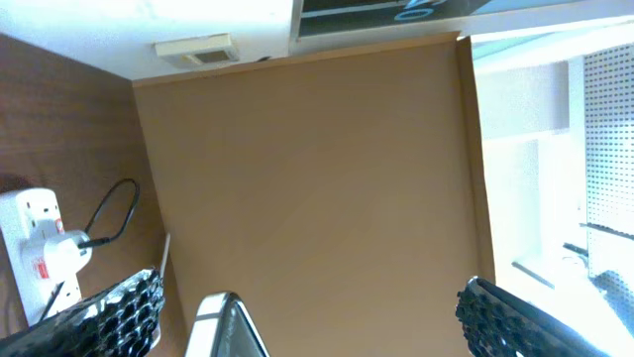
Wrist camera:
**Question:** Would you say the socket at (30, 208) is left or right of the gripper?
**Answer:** left

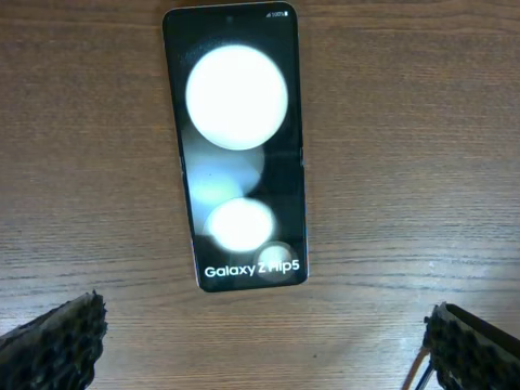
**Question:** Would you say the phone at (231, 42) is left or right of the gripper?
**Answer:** left

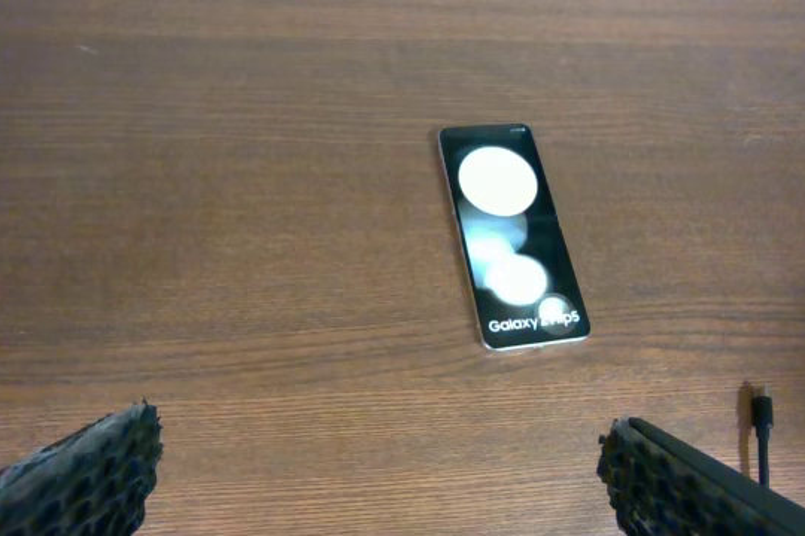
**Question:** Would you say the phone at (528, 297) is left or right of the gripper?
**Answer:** right

